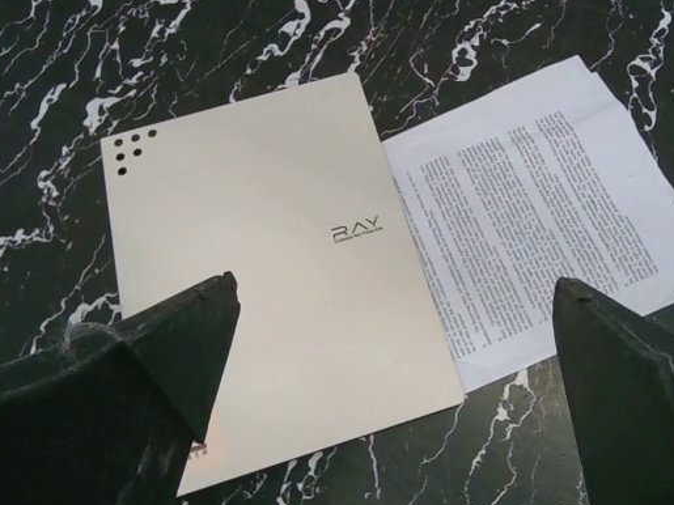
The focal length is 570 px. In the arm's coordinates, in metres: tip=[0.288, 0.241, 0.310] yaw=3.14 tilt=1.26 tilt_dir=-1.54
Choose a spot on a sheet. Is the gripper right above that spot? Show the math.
Sheet: at (535, 191)
Where the gripper would land: (446, 395)
Gap right in the image ≈ 0.079 m
Gap up in the image ≈ 0.161 m
Image right, in the arm's axes = (cos(yaw), sin(yaw)) = (cos(3.14), sin(3.14)) = (-1.000, 0.002)
Image up, in the arm's axes = (-sin(yaw), cos(yaw)) = (-0.002, -1.000)
Move = gap right · image right + gap up · image up = 0.079 · (-1.000, 0.002) + 0.161 · (-0.002, -1.000) = (-0.079, -0.161) m
Goal = tip + move = (0.288, 0.241) + (-0.079, -0.161) = (0.209, 0.080) m
Distance to move = √((-0.079)² + (-0.161)²) = 0.179 m
Lined up (within 0.02 m)? 0.179 ≥ 0.02, so no
